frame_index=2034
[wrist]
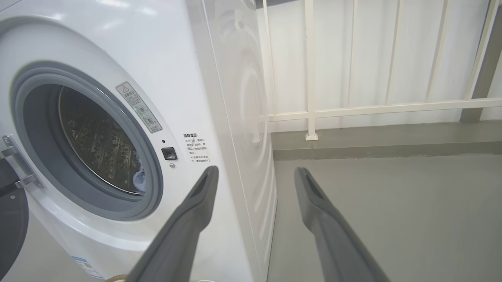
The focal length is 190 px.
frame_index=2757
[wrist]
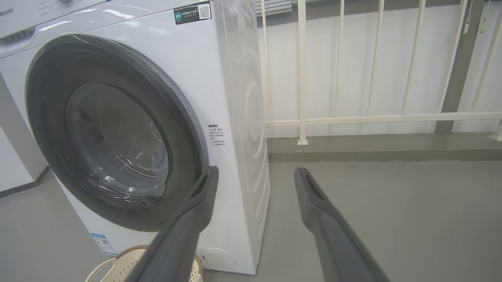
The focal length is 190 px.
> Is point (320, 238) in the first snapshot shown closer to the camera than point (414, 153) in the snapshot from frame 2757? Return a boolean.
True
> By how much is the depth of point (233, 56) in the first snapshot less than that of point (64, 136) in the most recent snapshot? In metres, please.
0.157 metres.
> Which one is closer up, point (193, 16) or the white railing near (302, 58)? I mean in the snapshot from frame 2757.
Point (193, 16).
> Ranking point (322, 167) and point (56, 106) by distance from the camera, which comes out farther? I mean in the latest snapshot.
Point (322, 167).
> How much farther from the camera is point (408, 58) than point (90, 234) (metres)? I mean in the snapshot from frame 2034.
0.470 metres.
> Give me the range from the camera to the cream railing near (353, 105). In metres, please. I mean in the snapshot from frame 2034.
1.122 metres.
